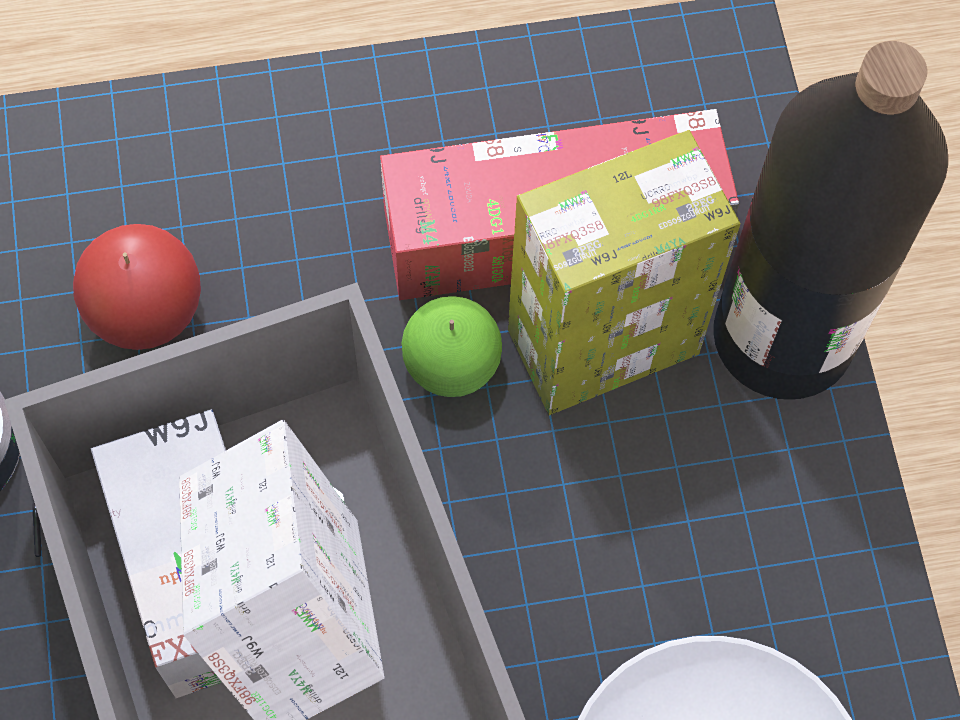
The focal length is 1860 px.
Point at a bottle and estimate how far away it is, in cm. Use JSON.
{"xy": [830, 224], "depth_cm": 91.6}
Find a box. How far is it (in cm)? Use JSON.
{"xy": [275, 579], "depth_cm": 84.3}
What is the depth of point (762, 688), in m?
1.042
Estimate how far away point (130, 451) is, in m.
1.023
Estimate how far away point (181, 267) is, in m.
1.093
